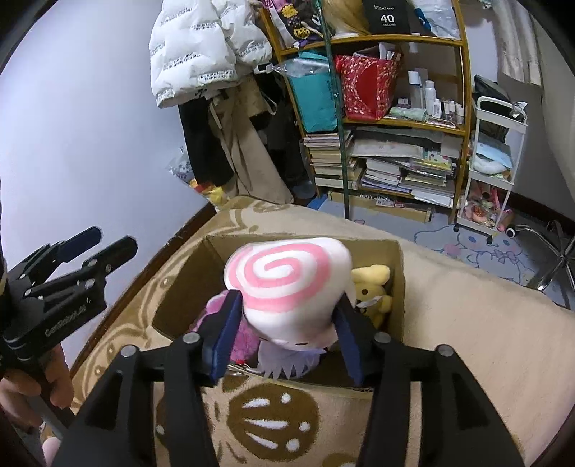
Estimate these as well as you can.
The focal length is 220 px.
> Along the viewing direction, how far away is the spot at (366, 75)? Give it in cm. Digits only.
56.7
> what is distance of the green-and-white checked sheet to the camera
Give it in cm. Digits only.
green-and-white checked sheet not visible
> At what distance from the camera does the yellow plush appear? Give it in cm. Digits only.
21.8
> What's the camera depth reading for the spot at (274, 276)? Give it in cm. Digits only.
11.1
